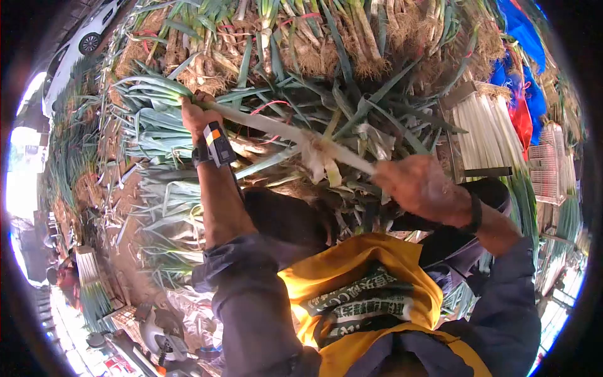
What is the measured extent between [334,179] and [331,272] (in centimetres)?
19.6

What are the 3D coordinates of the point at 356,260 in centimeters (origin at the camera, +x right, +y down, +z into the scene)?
(11.5, 15.5, 38.0)

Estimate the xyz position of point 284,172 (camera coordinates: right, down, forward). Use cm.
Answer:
(-6.5, -5.1, 70.7)

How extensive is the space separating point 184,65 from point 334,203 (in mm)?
778

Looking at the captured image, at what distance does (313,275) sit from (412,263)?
0.21m

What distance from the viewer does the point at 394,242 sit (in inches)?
16.29

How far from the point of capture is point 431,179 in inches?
8.39

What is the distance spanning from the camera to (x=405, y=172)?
225 mm

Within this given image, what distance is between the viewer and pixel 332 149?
28.2 cm

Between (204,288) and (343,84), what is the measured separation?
72.9 cm

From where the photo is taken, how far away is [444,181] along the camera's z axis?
220mm

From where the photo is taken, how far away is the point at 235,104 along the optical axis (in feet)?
2.23

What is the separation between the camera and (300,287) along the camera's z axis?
14.60 inches

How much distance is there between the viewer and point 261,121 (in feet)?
1.04

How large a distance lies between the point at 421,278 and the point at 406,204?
217 mm

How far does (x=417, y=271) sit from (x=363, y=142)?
398 millimetres

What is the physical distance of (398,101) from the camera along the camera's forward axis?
0.73 m

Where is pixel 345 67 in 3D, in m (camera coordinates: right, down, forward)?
(0.160, -0.446, 0.613)
